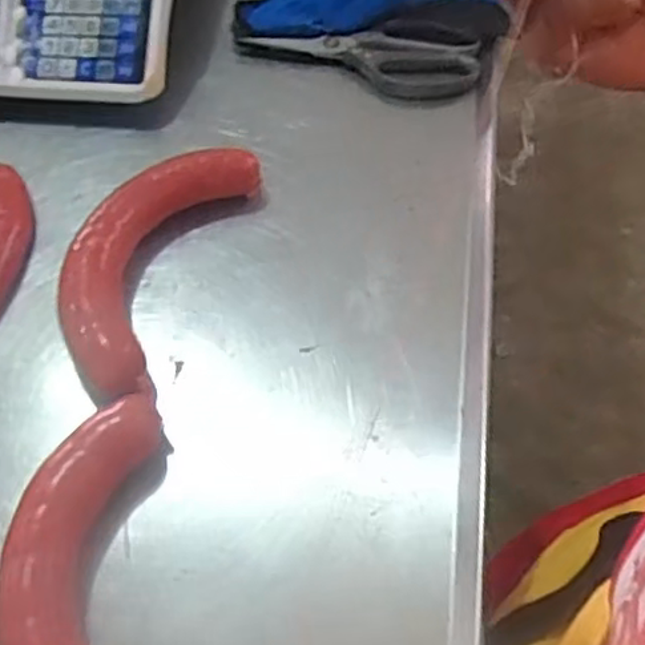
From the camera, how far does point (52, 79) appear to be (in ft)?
2.110

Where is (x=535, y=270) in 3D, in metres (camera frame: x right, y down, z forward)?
(0.399, -0.100, 1.582)

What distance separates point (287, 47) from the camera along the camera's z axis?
706mm

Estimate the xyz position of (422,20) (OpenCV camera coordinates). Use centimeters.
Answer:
(8.4, -26.0, 70.2)

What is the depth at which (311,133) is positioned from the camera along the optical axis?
0.665m

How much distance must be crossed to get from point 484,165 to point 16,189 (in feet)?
1.183

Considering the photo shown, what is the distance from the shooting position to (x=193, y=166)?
1.940ft

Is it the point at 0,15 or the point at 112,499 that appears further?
the point at 0,15

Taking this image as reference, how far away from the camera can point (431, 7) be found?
0.700 m

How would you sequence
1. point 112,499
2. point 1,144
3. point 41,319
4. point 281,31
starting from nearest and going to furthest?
1. point 112,499
2. point 41,319
3. point 1,144
4. point 281,31

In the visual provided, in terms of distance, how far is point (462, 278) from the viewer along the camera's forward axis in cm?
57.7

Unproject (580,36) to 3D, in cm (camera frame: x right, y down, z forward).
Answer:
(11.6, -13.0, 37.7)

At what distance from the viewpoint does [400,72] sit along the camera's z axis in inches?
27.29

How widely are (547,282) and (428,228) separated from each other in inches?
40.62

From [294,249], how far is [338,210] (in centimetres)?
4.9

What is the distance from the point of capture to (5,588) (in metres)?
0.408

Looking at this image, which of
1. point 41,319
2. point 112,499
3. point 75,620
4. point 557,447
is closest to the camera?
point 75,620

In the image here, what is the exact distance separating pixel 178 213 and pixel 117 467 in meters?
0.211

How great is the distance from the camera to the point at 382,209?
0.612 meters

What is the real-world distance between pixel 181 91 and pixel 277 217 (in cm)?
39.3

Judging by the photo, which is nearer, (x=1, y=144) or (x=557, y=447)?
(x=1, y=144)

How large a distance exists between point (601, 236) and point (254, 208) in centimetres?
119.2

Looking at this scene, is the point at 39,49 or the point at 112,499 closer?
the point at 112,499
